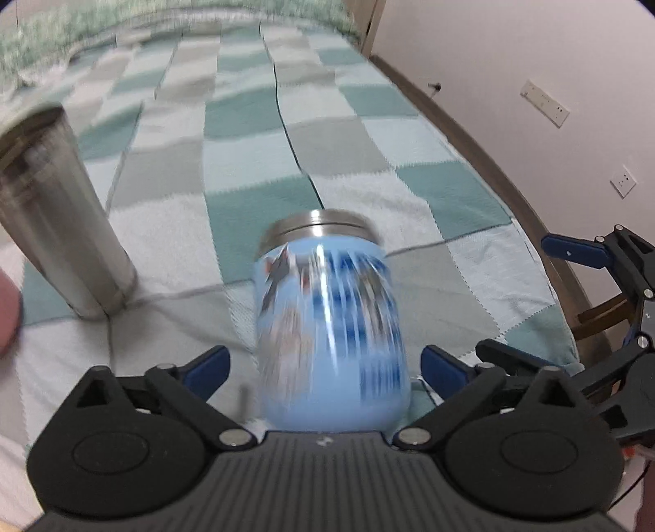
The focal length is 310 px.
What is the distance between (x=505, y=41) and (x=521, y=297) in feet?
4.744

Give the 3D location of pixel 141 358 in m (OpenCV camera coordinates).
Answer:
(-0.130, 0.058, 0.176)

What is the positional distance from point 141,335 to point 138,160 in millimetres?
208

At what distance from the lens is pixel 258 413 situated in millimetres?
174

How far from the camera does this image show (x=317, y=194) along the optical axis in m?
0.281

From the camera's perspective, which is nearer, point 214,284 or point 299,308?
point 299,308

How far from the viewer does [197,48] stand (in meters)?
0.477

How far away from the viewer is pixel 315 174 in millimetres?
296

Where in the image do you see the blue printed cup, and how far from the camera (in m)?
[328,327], 0.123 m

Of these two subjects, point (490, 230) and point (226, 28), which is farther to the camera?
point (226, 28)

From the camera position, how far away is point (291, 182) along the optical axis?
284mm

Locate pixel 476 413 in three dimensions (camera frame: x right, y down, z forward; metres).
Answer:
(0.041, 0.039, 0.072)

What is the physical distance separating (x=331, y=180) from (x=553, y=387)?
0.867 ft

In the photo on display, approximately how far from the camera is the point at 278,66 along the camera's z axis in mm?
432

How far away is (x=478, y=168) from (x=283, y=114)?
129.1cm

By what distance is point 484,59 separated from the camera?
3.591ft

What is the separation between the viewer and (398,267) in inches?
9.95

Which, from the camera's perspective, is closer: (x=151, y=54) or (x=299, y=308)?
(x=299, y=308)
